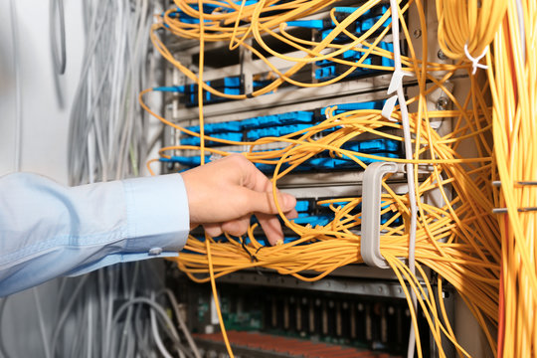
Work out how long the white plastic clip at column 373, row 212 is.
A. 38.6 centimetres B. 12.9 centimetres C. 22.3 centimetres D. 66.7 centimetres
B

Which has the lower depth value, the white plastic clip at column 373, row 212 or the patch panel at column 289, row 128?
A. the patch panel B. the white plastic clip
B

